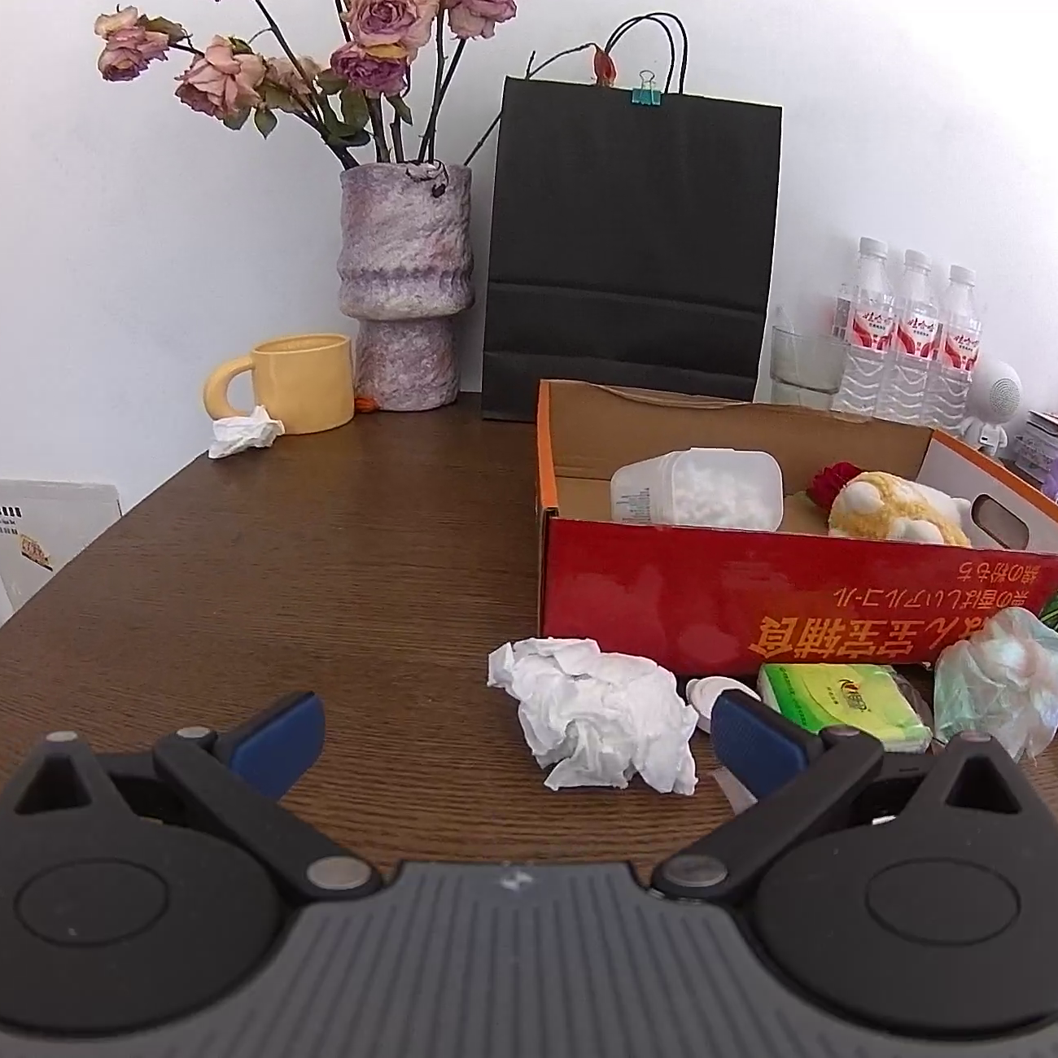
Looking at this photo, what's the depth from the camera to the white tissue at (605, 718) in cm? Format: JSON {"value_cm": 19.5}
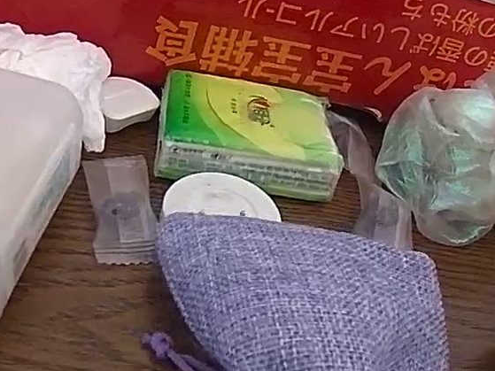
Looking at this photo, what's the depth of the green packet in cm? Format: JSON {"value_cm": 23.9}
